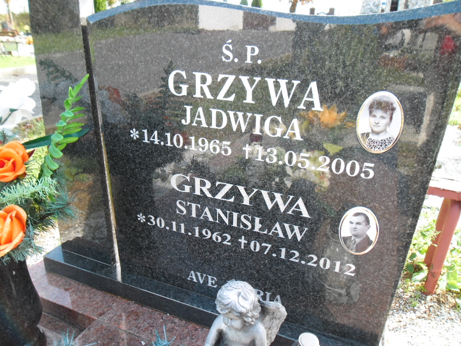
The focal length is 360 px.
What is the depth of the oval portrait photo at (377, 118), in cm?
69.9
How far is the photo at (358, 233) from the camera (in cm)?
79.8
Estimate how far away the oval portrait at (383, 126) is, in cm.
69.9
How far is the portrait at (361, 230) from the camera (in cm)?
79.8
